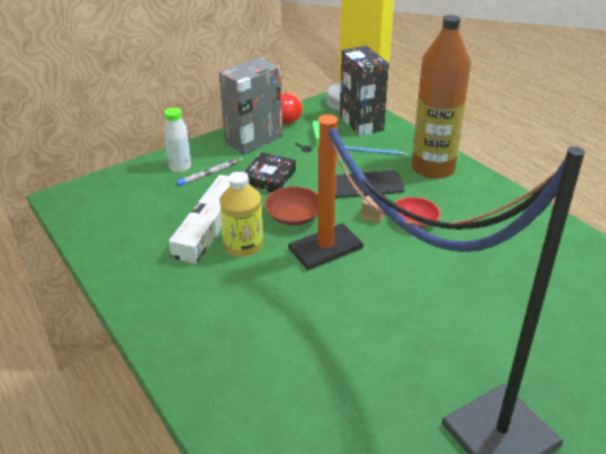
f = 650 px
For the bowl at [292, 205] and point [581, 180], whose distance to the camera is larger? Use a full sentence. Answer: Depth comparison of the bowl at [292, 205] and point [581, 180]: the farther is point [581, 180].
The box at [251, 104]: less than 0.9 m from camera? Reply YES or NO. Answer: NO
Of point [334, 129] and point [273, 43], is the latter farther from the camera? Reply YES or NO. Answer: YES
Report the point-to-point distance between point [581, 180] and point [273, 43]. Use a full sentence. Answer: In the real scene, point [581, 180] and point [273, 43] are separated by 1.53 m, point to point.
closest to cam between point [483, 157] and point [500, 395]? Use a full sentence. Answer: From the camera's viewpoint, the closer of point [483, 157] and point [500, 395] is point [500, 395].
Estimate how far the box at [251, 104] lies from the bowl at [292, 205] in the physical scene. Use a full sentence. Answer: The box at [251, 104] lies at a distance from the bowl at [292, 205] of about 0.24 m.
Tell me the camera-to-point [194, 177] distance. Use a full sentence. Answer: Point [194, 177] sits 1.27 m from the camera.
